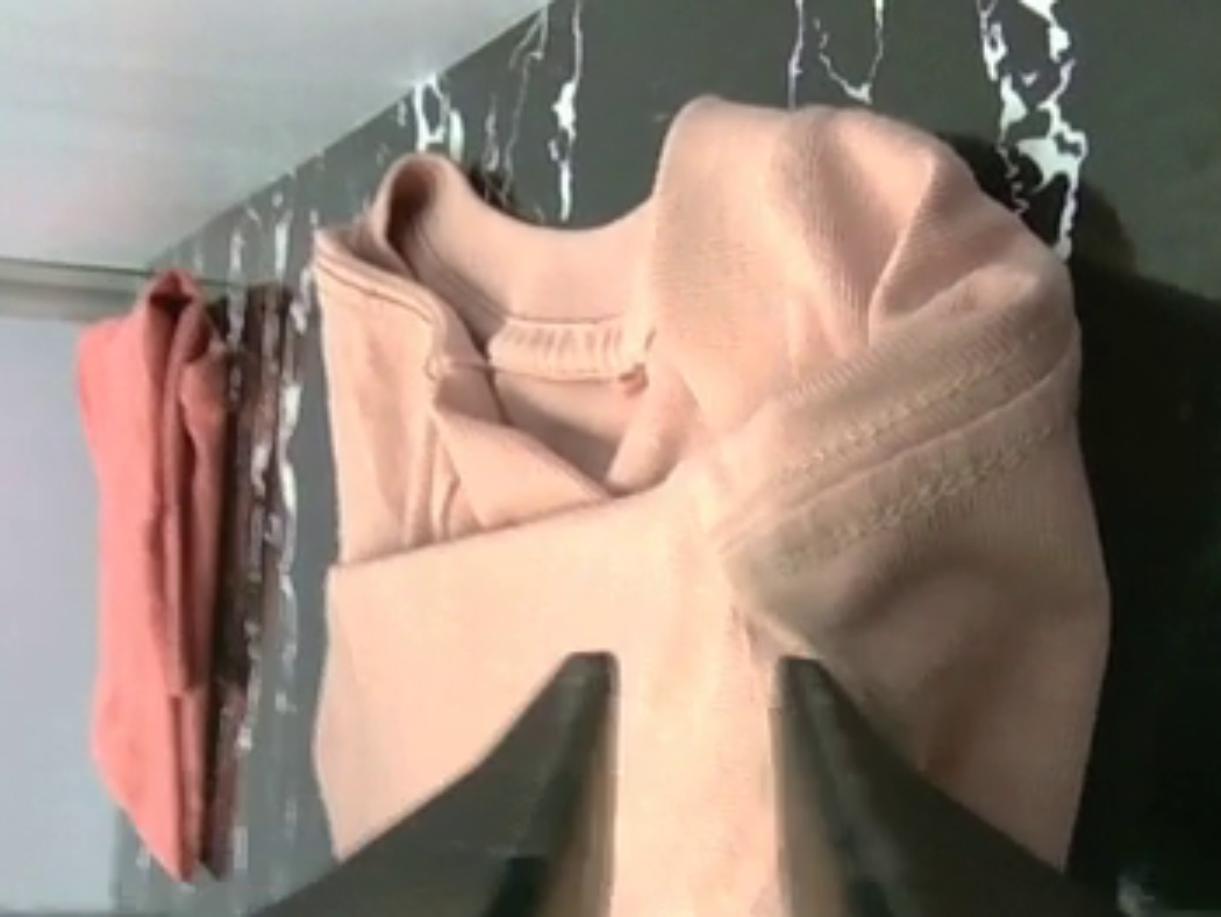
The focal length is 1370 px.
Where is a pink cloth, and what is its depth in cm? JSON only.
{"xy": [148, 367], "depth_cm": 54.4}
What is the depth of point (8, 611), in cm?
77.7
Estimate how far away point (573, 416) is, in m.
0.236
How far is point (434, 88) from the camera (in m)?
0.330
